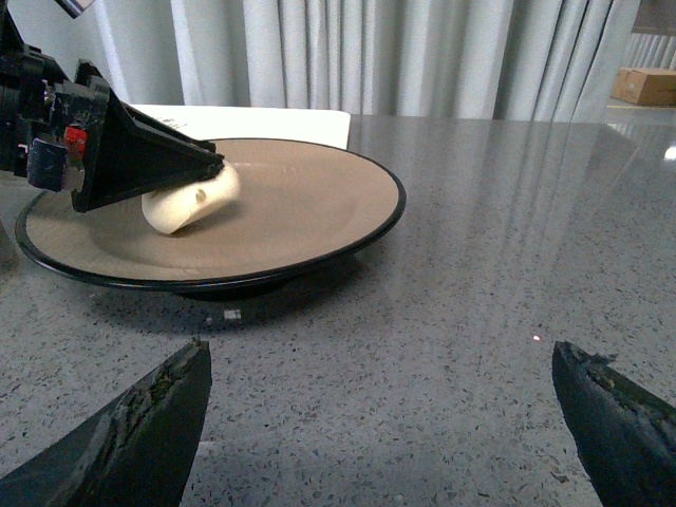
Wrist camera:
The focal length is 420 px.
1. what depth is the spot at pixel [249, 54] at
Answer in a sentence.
The spot at pixel [249, 54] appears at a camera distance of 668 mm.
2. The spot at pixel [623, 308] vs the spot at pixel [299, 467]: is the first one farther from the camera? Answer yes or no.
yes
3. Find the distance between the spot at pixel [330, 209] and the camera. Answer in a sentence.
The camera is separated from the spot at pixel [330, 209] by 289 mm.
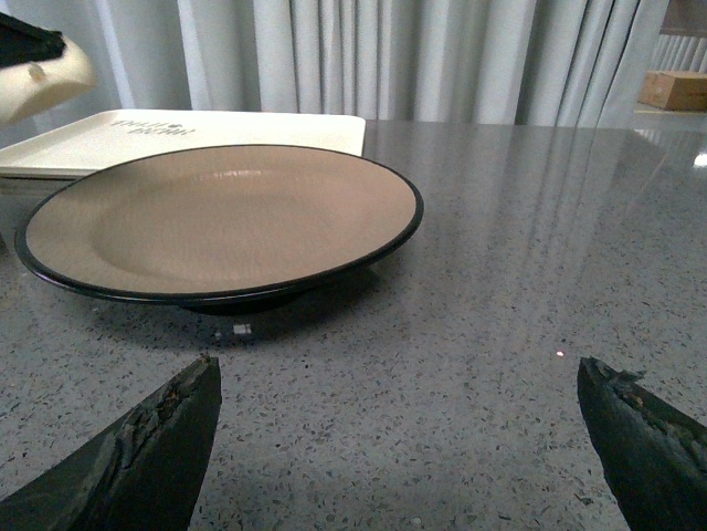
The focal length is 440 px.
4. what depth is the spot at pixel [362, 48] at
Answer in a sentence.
The spot at pixel [362, 48] appears at a camera distance of 641 mm.
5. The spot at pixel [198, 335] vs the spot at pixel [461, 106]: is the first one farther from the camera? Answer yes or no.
no
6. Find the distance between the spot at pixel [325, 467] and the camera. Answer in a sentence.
The camera is separated from the spot at pixel [325, 467] by 163 mm.
